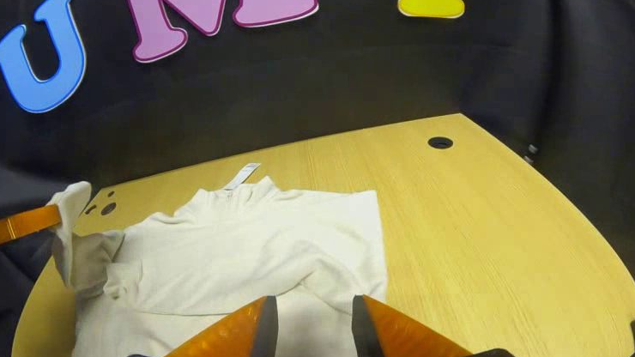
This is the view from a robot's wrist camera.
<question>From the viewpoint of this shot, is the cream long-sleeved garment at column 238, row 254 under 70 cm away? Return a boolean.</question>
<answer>true</answer>
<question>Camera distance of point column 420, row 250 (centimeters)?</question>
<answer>34.8 cm</answer>
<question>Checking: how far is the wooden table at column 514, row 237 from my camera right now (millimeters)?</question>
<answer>318 mm</answer>
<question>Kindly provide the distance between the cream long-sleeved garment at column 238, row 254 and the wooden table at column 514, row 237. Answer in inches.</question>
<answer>16.4 in</answer>
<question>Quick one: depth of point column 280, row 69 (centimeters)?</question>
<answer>52.2 cm</answer>
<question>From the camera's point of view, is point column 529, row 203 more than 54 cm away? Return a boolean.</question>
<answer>false</answer>
